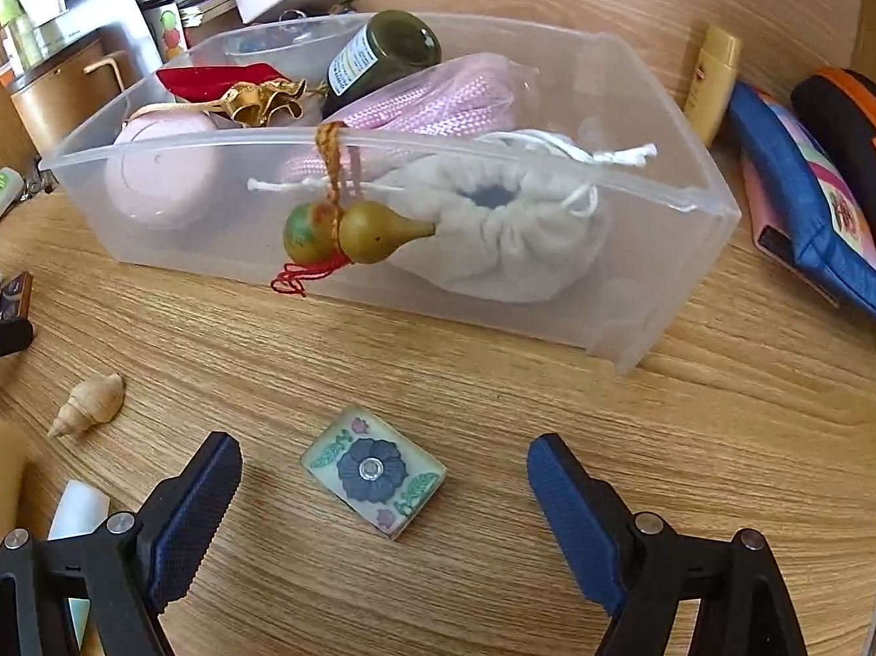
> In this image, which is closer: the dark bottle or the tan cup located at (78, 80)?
the dark bottle
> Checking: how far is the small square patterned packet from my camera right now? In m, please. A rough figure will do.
0.11 m
